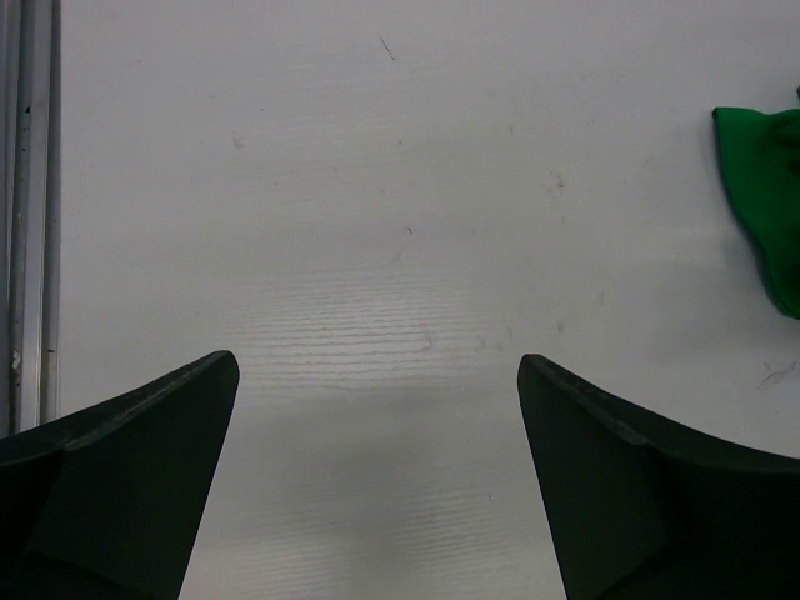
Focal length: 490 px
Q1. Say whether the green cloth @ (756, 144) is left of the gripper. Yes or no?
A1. No.

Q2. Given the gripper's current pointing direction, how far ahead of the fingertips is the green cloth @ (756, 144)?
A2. The fingertips would draw even with the green cloth @ (756, 144) after a forward move of 187 millimetres.

